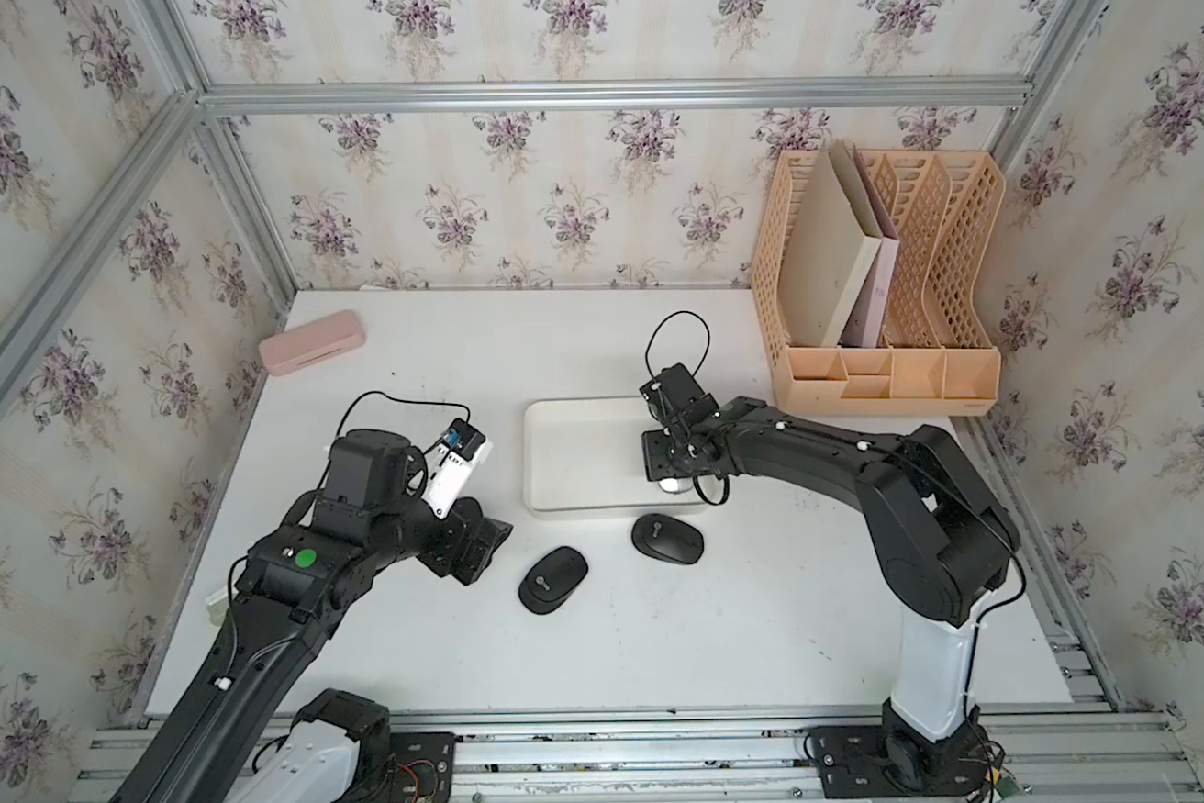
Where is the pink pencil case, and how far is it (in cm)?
(297, 346), 111.5 cm
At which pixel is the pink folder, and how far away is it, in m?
(866, 328), 1.006 m
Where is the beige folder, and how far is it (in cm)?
(830, 240), 100.9 cm
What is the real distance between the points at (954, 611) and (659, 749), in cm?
41.4
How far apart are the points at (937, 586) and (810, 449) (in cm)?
14.8
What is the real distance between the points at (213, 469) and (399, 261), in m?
0.46
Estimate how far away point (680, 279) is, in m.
1.25
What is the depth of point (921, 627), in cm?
56.1
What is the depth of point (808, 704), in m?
0.79
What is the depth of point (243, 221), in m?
1.10
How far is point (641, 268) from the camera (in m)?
1.24
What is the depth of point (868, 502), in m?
0.52
